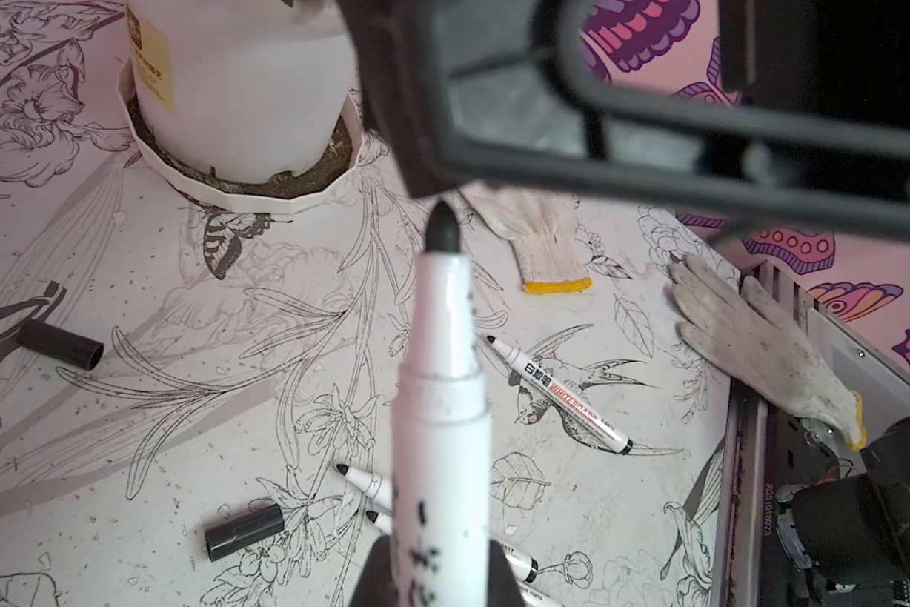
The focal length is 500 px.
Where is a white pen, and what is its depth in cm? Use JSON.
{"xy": [564, 394], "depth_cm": 35.6}
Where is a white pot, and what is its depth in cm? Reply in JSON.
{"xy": [243, 67], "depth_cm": 26.6}
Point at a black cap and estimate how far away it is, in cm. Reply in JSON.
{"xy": [258, 524], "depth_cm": 24.0}
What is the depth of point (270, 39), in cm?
25.3
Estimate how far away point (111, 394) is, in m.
0.252
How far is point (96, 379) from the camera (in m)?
0.253
